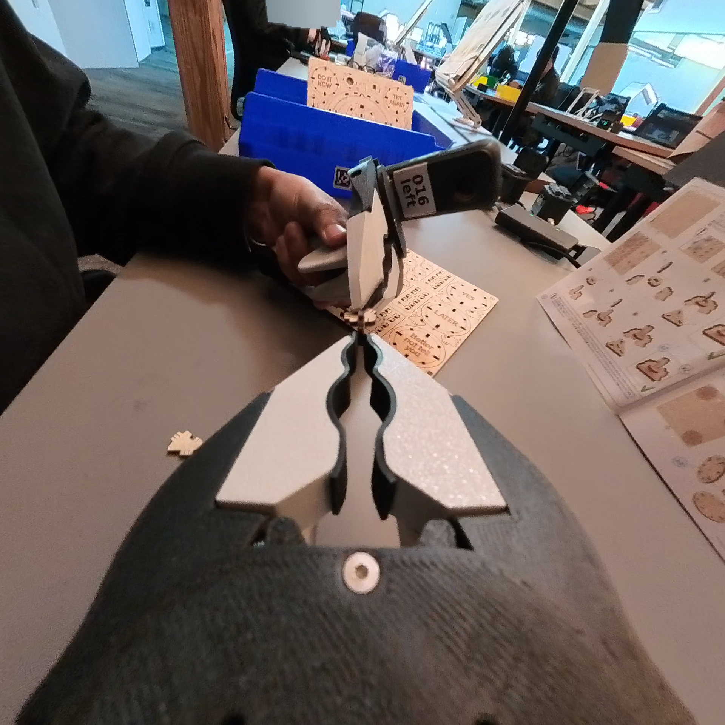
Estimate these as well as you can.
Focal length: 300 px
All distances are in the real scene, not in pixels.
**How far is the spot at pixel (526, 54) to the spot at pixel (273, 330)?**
6.32 meters

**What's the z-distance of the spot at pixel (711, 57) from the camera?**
3.81 meters

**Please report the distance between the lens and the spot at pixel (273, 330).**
0.25 meters

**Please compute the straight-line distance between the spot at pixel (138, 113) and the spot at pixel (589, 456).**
3.87 meters

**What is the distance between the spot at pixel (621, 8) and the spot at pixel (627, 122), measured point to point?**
2.65 meters

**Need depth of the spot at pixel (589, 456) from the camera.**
0.24 meters

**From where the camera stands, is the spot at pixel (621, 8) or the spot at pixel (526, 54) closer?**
the spot at pixel (621, 8)

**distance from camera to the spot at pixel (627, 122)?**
3.68 meters

